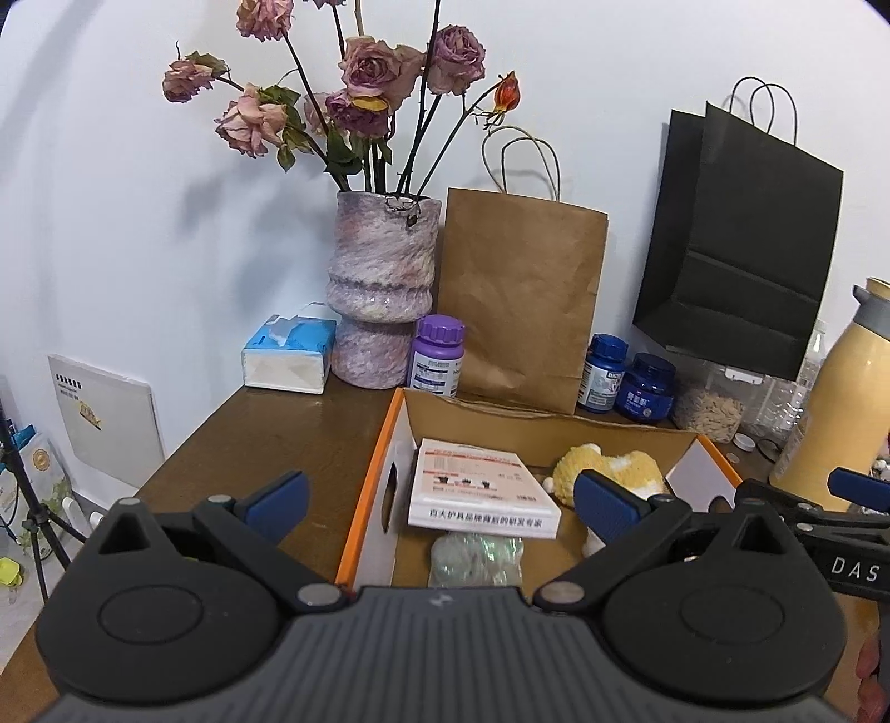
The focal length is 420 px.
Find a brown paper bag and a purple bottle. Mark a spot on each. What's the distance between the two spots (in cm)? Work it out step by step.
Brown paper bag: pixel (520, 260), depth ≈ 48.1 cm
Purple bottle: pixel (437, 347), depth ≈ 48.2 cm
Gap in the image plane ≈ 14.6 cm
Depth gap = 48.2 - 48.1 = 0.1 cm
Straight-line distance = √(gap in the image plane² + depth gap²) = √(14.6² + 0.1²) = 14.6 cm
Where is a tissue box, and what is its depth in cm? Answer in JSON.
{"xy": [288, 355], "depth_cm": 46.3}
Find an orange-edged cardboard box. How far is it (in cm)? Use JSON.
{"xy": [384, 550], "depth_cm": 25.6}
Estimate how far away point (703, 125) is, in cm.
36.8
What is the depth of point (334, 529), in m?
0.30
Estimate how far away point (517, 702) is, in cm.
3.7
